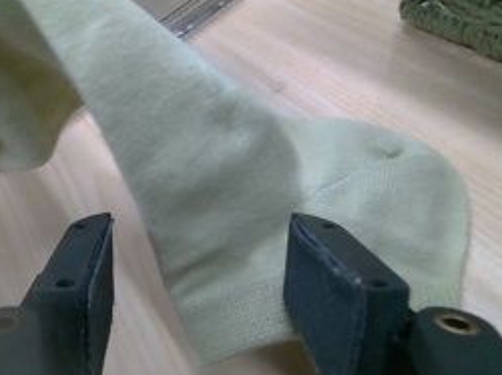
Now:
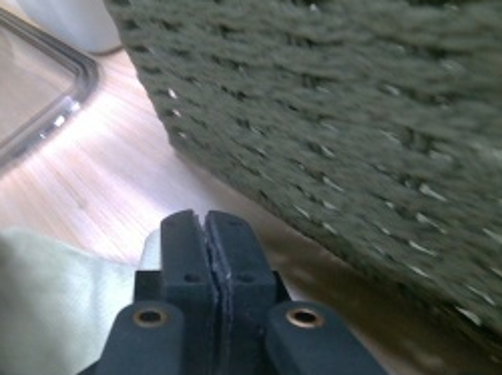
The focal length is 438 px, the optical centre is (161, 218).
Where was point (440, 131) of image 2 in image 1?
out of view
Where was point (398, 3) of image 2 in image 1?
out of view
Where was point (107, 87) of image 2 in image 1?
out of view
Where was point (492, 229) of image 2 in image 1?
out of view
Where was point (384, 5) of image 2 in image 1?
out of view
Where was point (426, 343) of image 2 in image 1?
out of view
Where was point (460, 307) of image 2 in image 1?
out of view
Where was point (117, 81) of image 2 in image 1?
out of view
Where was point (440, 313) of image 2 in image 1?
out of view
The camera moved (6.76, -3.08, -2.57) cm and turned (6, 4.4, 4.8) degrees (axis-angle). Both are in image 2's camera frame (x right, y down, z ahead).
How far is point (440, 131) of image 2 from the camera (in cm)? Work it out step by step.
In image 1: out of view, so can't triangulate
Depth ≈ 8.0 cm
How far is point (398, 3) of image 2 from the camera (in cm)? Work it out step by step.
In image 1: out of view, so can't triangulate
Depth ≈ 7.0 cm
